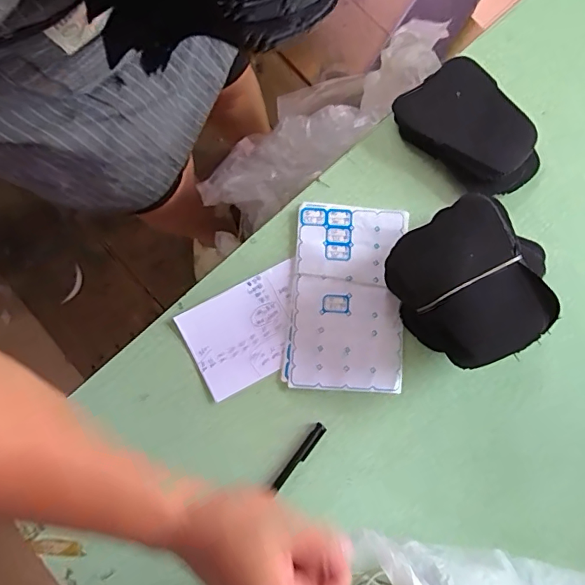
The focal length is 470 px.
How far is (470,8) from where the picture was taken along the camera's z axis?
1.267 m

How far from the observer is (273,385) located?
50.7 centimetres

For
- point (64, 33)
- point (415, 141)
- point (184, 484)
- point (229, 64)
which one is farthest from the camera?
point (229, 64)

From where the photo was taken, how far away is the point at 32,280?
1.175 metres

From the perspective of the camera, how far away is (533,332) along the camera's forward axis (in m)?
0.401

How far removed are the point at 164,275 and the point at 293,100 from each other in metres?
0.592

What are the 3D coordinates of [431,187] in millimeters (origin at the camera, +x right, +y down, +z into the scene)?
(161, -121, 537)

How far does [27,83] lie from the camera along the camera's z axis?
372 mm

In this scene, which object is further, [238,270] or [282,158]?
[282,158]

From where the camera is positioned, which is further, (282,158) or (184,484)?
(282,158)

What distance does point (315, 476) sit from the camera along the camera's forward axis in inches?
18.95

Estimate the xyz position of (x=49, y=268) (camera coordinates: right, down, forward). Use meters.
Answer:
(-0.590, -0.060, 1.198)

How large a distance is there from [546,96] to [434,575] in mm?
531

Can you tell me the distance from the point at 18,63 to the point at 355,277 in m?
0.346

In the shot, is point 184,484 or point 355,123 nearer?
point 184,484

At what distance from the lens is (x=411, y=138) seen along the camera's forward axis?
1.782 feet

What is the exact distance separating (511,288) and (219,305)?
297mm

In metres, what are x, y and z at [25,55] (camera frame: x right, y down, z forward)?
(-0.195, -0.174, 0.361)

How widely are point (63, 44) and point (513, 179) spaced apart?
449 millimetres

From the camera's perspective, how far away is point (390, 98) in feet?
2.562

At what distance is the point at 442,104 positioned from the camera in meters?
0.520

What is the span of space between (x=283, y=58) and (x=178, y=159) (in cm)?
73.4

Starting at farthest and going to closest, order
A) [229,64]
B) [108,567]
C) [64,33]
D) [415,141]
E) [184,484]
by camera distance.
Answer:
1. [229,64]
2. [415,141]
3. [108,567]
4. [64,33]
5. [184,484]
